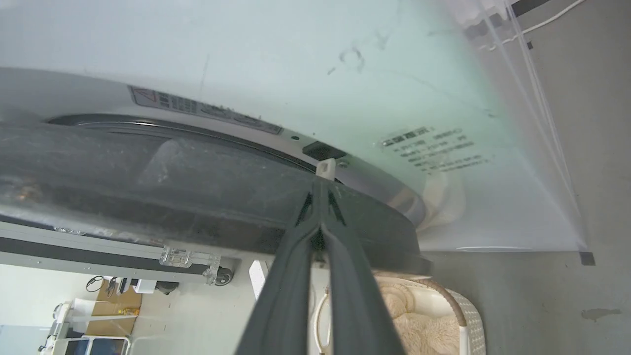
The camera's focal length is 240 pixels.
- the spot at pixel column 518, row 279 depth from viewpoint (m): 0.419
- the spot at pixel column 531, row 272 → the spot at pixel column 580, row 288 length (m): 0.067
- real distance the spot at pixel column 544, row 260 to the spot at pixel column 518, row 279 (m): 0.055
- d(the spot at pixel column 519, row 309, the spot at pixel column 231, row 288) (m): 1.123
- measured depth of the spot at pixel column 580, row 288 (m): 0.354
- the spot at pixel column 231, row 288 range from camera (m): 1.169
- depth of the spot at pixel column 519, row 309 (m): 0.404
